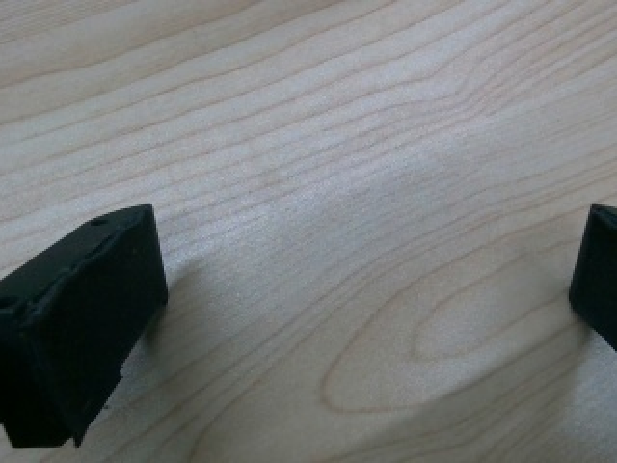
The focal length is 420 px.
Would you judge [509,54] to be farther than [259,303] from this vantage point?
Yes

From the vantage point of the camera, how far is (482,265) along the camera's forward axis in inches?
3.93

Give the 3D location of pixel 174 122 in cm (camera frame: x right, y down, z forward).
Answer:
(-3.7, -3.0, 11.9)

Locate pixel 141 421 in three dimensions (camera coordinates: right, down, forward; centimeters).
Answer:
(-3.5, 4.0, 9.1)

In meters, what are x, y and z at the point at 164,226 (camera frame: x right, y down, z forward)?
(-0.036, -0.001, 0.108)

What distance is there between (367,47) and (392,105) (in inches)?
0.88

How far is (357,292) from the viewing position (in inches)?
3.90

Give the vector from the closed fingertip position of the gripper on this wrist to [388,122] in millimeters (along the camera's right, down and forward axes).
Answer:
(4, -33, 6)

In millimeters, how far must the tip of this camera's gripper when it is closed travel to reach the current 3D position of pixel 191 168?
52

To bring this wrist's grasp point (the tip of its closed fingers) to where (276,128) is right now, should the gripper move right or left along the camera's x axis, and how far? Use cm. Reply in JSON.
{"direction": "left", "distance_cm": 2.7}

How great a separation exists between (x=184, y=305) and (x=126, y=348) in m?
0.025

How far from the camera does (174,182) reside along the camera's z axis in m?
0.112

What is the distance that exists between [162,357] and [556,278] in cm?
9.4

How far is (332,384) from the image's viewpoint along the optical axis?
3.61 inches

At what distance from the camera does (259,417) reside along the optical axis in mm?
90

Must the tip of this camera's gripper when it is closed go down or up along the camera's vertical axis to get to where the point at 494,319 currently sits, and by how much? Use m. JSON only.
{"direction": "down", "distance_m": 0.019}

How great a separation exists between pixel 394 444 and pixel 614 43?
13.5cm

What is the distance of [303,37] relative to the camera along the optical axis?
0.128 m

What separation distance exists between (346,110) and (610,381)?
0.093 metres

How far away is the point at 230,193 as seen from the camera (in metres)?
0.110

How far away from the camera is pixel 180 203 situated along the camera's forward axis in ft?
0.361

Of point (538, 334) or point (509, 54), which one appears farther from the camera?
point (509, 54)

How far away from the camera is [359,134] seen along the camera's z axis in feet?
0.378

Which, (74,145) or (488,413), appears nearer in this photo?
(488,413)

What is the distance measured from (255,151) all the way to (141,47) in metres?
0.051
